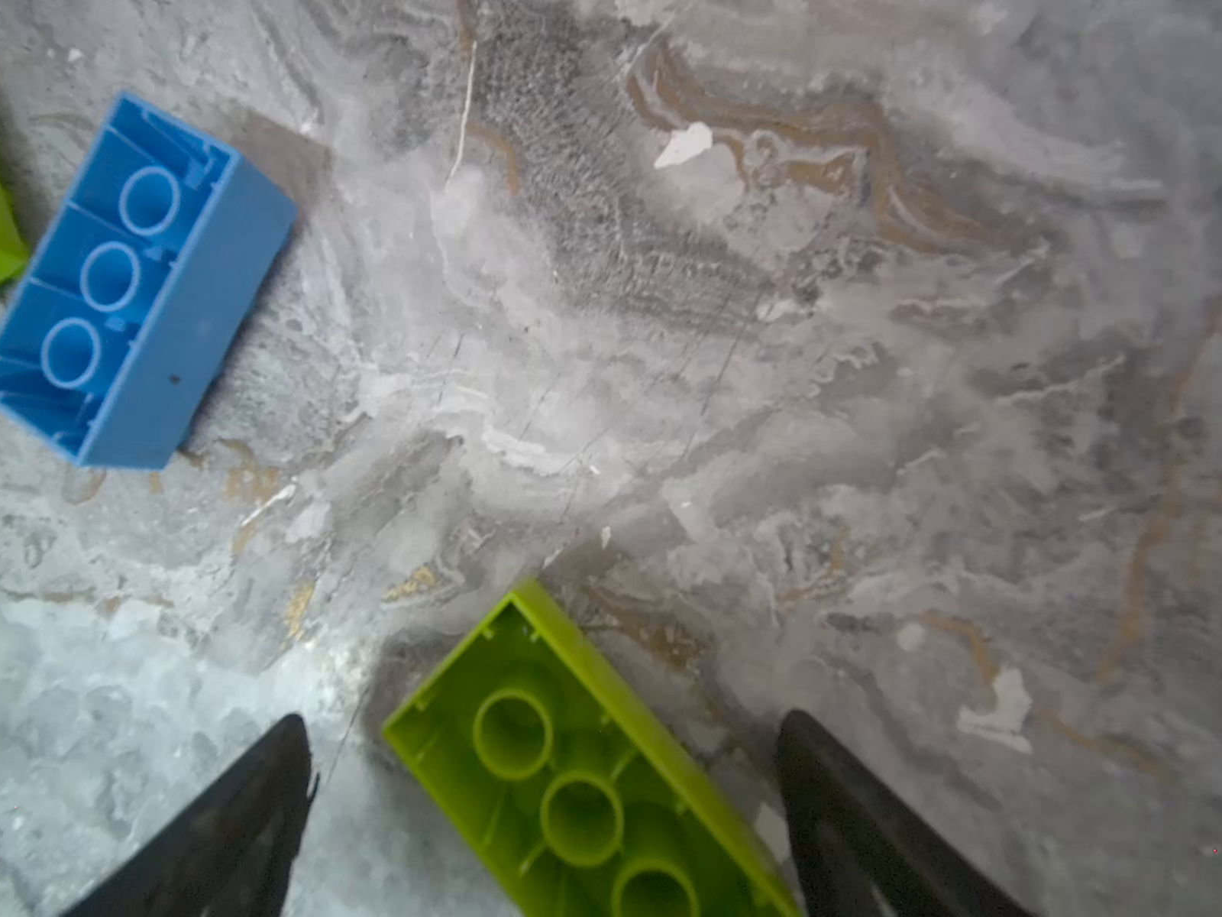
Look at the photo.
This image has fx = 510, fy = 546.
1. how far is the marbled worktop at (876, 397) from the lime green lego at (582, 801) in real life
(in metres) No need to be exact. Return JSON.
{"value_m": 0.09}
2. how big is the blue lego at (121, 278) lengthwise
(in metres) No need to be exact. Return JSON.
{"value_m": 0.06}
